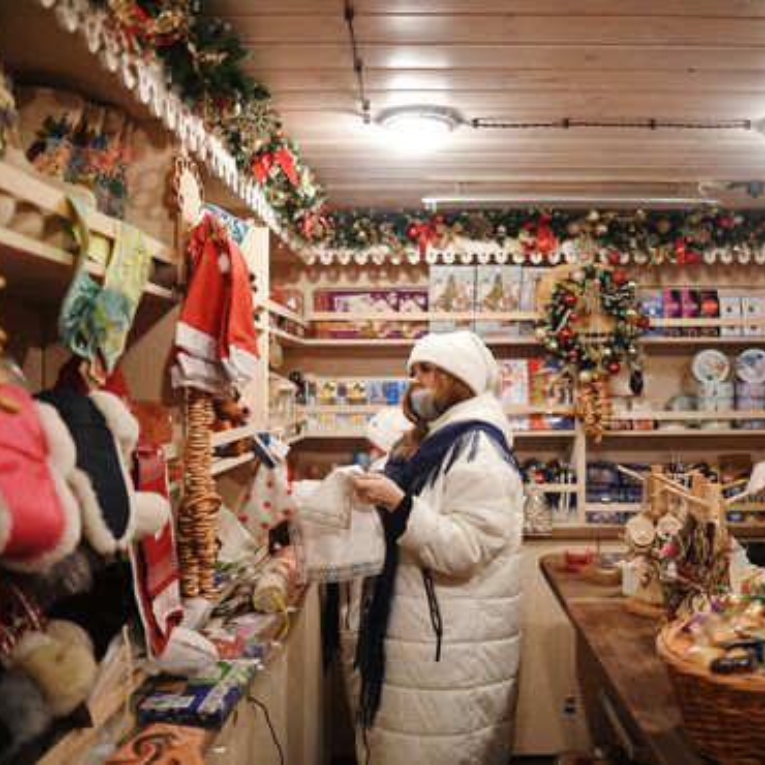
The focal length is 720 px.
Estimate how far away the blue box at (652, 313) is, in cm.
377.9
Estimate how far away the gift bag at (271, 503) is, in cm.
236.9
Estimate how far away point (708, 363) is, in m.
3.822
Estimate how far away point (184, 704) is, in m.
1.478
